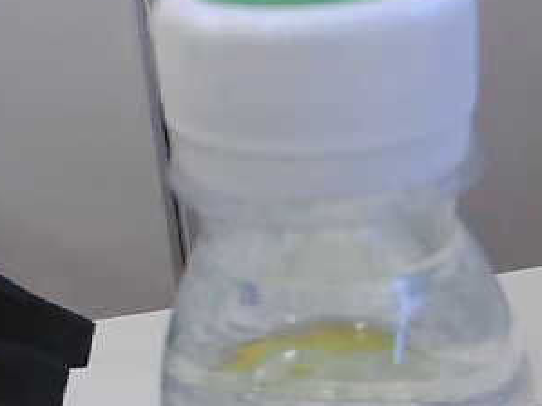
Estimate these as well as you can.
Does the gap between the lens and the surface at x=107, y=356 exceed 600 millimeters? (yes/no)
yes

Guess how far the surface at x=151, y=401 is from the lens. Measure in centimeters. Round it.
Maybe 76 centimeters.

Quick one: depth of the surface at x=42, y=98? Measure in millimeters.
Somewhere near 1276 millimeters.

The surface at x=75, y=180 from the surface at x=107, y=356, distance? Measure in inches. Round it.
That's roughly 21 inches.

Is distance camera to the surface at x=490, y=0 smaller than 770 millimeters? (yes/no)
no

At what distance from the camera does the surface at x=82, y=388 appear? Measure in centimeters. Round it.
Its depth is about 78 centimeters.

